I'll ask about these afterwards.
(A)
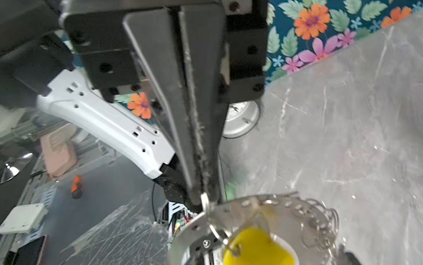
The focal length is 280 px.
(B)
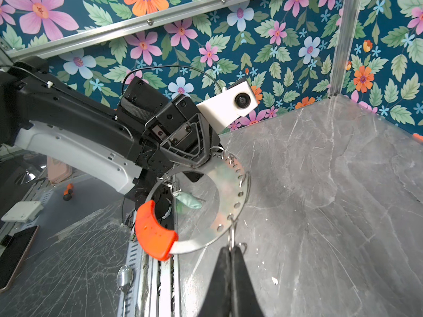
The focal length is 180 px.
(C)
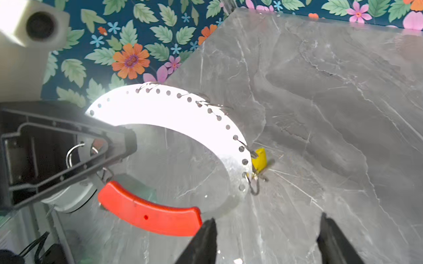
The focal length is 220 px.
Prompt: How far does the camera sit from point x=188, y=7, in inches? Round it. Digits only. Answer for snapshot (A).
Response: 5

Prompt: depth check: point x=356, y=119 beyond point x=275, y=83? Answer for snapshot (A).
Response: Nope

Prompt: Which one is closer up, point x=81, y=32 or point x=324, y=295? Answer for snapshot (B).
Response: point x=324, y=295

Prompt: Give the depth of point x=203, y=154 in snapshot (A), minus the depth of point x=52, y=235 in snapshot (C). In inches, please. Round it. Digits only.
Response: -19

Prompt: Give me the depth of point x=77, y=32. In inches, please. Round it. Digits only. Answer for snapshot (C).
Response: 25

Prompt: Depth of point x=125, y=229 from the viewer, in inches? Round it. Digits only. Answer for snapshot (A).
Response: 26

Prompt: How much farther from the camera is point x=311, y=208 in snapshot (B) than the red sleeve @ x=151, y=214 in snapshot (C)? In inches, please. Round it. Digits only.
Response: 9

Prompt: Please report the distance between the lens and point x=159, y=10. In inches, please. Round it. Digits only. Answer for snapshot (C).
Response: 28

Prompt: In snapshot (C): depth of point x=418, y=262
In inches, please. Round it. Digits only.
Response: 9

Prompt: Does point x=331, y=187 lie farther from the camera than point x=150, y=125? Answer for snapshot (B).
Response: Yep

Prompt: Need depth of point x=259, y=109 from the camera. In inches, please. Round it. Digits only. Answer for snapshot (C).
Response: 19

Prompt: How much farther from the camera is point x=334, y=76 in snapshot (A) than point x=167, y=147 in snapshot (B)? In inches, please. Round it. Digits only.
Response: 16

